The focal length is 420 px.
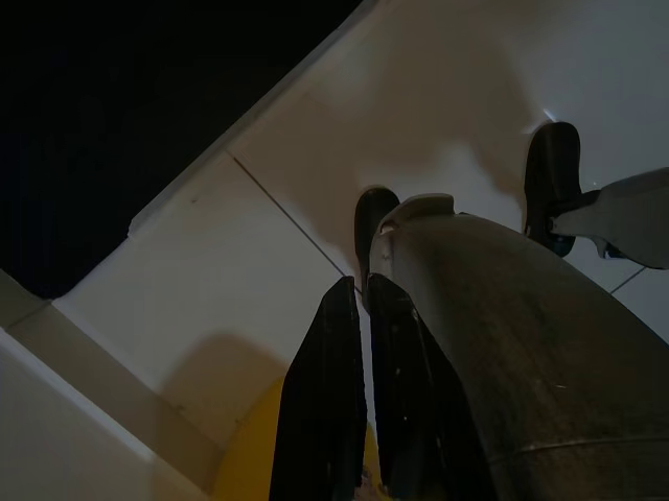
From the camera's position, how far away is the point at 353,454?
0.233 ft

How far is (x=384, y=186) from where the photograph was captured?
0.582 m

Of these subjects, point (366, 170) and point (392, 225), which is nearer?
point (392, 225)

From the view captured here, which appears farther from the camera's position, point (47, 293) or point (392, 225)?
point (47, 293)

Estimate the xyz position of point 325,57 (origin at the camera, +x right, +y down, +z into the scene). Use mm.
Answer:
(-11, -241, 518)

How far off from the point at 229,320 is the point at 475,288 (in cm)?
52.3

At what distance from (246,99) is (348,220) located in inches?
8.25

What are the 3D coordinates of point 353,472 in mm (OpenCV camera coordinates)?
(3, 38, 71)

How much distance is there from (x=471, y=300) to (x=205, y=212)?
48.9cm

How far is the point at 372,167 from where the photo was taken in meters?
0.574

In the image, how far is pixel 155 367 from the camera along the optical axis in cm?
60.2

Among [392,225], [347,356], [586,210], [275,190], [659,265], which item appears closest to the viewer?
[347,356]

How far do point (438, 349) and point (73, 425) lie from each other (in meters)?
0.569

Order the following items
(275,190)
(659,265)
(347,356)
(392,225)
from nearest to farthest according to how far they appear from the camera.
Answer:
(347,356)
(392,225)
(659,265)
(275,190)

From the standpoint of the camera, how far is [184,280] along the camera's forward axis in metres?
0.580

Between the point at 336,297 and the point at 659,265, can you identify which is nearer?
the point at 336,297

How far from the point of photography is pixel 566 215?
49.5 centimetres

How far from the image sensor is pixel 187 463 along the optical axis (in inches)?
21.68

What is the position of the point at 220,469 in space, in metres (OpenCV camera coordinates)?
(-0.160, 0.304, 0.579)

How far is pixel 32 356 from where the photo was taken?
1.584 ft

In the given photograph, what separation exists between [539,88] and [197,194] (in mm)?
484

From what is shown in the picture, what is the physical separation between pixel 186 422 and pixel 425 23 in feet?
2.107

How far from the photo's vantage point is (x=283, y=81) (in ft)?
1.705
